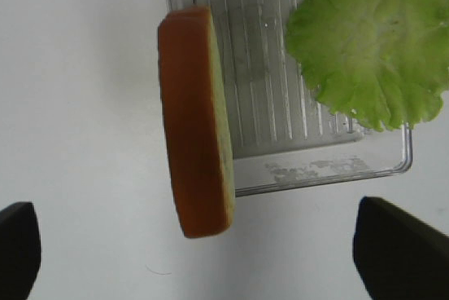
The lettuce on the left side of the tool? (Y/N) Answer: N
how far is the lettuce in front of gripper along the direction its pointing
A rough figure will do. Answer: around 6 in
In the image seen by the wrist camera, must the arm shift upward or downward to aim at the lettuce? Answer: up
